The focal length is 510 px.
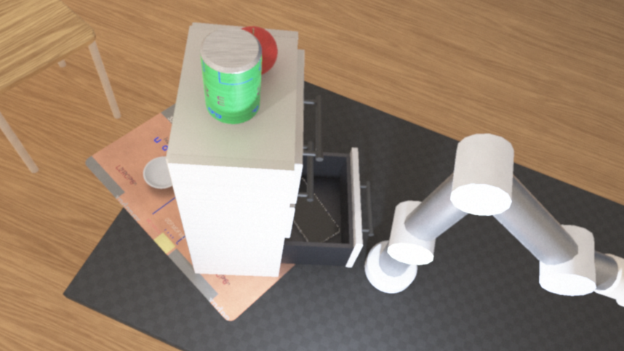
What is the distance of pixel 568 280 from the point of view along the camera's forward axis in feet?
2.506

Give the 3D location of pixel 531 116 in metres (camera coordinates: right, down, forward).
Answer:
(1.029, -0.276, 2.387)

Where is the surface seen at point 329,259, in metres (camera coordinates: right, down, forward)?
(0.033, 0.162, 0.989)

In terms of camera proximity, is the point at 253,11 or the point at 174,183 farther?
the point at 253,11

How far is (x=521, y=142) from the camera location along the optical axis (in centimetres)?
230.3

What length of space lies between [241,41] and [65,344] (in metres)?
1.454

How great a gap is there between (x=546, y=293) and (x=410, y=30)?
1829 millimetres

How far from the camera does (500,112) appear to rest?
2.380 m

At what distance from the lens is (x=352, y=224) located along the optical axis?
0.965 metres

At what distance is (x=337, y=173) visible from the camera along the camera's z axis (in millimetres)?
1099

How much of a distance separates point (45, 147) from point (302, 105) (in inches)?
65.06

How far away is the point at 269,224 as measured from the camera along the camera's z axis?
80.3cm

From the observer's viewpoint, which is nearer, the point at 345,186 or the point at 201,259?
the point at 201,259

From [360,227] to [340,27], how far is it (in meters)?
1.810

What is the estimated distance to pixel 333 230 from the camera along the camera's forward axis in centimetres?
104.6

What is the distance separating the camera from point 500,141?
0.684 m

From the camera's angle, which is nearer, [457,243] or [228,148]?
[228,148]
